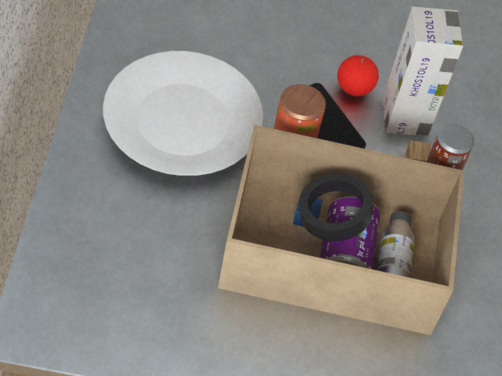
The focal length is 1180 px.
Input: Given 4 m, is the bottle at 397,246 nearer the camera than that? Answer yes or no.
Output: Yes.
Input: dist pixel 118,200 to the box at 422,70?
Output: 0.48 m.
Input: Looking at this photo, what's the depth of pixel 140,320?
Output: 1.59 m.
